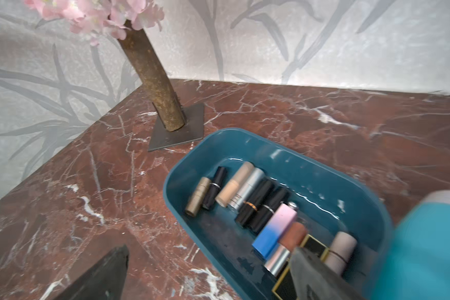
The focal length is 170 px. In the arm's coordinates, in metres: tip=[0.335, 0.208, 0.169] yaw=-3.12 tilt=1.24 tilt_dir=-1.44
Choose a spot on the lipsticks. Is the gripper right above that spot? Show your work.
Lipsticks: at (247, 191)
Spot straight below the gripper: (237, 286)
Gap right in the image: about 0.021 m
Gap up in the image: about 0.120 m
Image right, in the arm's axes = (cos(yaw), sin(yaw)) = (cos(-3.12), sin(-3.12)) = (-1.000, -0.022)
Image up, in the arm's axes = (-sin(yaw), cos(yaw)) = (0.022, -1.000)
Move = gap right * image right + gap up * image up = 0.021 * (-1.000, -0.022) + 0.120 * (0.022, -1.000) = (-0.018, -0.120) m
New position = tip + move = (0.335, 0.208) + (-0.018, -0.120) = (0.317, 0.088) m
Distance to move = sqrt((-0.018)^2 + (-0.120)^2) = 0.121 m
Lined up (within 0.02 m)? 0.121 >= 0.02, so no
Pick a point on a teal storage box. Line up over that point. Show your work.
Teal storage box: at (314, 171)
Spot straight below the gripper: (237, 286)
Gap right in the image: about 0.108 m
Gap up in the image: about 0.112 m
Image right, in the arm's axes = (cos(yaw), sin(yaw)) = (cos(-3.12), sin(-3.12)) = (-1.000, -0.022)
Image up, in the arm's axes = (-sin(yaw), cos(yaw)) = (0.022, -1.000)
Move = gap right * image right + gap up * image up = 0.108 * (-1.000, -0.022) + 0.112 * (0.022, -1.000) = (-0.106, -0.114) m
New position = tip + move = (0.335, 0.208) + (-0.106, -0.114) = (0.229, 0.094) m
Distance to move = sqrt((-0.106)^2 + (-0.114)^2) = 0.156 m
Lined up to begin with (within 0.02 m)? 0.156 >= 0.02, so no
